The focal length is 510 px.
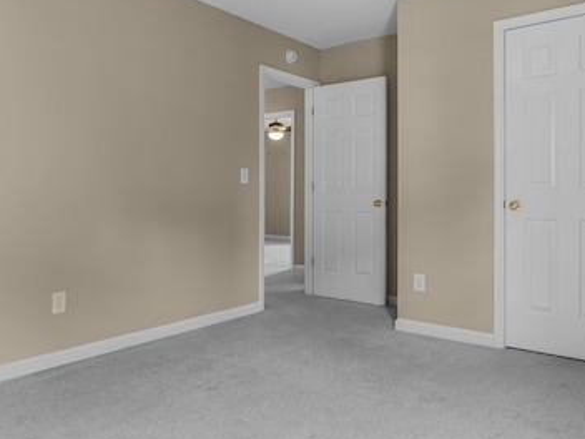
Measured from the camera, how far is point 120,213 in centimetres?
338

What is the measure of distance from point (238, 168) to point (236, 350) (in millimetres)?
1583

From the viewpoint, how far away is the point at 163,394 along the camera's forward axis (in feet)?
8.56

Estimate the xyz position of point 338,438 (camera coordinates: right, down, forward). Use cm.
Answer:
(19, 91, 217)

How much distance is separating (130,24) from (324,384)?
265 centimetres

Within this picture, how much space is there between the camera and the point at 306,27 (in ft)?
15.0

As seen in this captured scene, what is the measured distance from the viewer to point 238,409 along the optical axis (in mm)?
2433

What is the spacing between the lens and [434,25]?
3.72m

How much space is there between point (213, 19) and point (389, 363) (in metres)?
2.90

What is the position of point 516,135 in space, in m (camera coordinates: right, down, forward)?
(1.48, -0.56, 3.41)

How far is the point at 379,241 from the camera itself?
476cm

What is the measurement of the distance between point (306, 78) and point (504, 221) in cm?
252

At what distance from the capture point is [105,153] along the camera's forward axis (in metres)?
3.28

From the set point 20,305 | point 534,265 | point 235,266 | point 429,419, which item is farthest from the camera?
point 235,266

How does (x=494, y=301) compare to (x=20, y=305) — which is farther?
(x=494, y=301)

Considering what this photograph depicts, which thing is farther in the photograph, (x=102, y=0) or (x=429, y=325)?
(x=429, y=325)

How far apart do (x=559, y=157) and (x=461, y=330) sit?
1.34m

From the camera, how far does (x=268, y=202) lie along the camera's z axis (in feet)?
33.5

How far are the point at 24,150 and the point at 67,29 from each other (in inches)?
31.9

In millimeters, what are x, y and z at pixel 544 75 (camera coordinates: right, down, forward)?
(1619, -931, 3295)

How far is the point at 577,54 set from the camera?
10.4 ft

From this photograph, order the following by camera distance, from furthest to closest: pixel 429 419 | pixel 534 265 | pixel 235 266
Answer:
pixel 235 266 → pixel 534 265 → pixel 429 419
